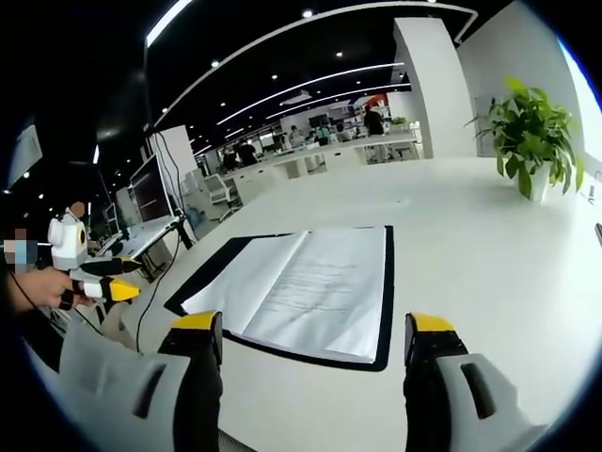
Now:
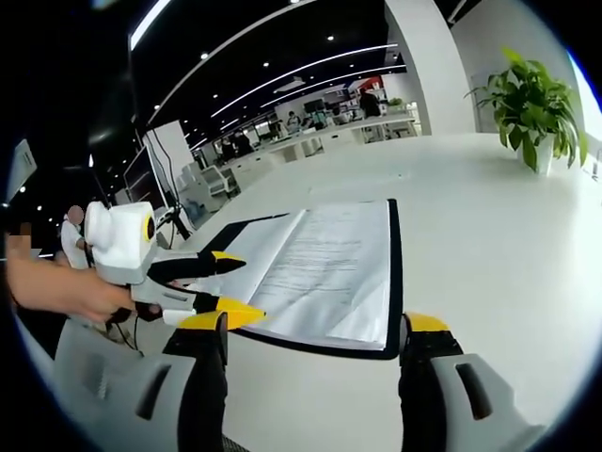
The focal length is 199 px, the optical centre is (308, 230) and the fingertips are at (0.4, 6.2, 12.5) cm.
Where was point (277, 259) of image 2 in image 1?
[280, 278]
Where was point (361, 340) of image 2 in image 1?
[355, 354]
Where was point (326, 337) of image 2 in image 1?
[325, 350]
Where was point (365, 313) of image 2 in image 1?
[359, 331]
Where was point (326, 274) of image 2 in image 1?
[326, 295]
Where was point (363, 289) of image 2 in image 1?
[358, 310]
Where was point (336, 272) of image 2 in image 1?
[334, 294]
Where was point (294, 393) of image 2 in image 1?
[296, 397]
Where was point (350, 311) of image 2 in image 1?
[346, 328]
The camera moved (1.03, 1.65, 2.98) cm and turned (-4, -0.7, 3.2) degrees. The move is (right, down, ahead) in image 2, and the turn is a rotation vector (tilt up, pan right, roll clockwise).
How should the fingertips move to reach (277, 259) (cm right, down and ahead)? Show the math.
In image 1: (280, 278)
Lens distortion: small
Corrected for the turn = (280, 278) rotated by (4, 0.7, -3.2) degrees = (285, 265)
Parallax in x = 285 - 277 = 8 px, too small to triangulate
Depth by eye ~ 32.6 cm
Right of the camera ~ -5.1 cm
Down from the camera ~ 4.9 cm
Offset = (right, down, depth) - fingertips = (-5.1, 4.9, 32.6) - (0.4, 6.2, 12.5) = (-5.5, -1.3, 20.1) cm
Between the fingers? no
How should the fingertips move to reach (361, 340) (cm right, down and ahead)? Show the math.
In image 1: (355, 354)
Lens distortion: too large to triangulate
Depth by eye ~ 16.1 cm
Right of the camera ~ 4.9 cm
Down from the camera ~ 10.3 cm
Offset = (right, down, depth) - fingertips = (4.9, 10.3, 16.1) - (0.4, 6.2, 12.5) = (4.5, 4.1, 3.6) cm
Between the fingers? no
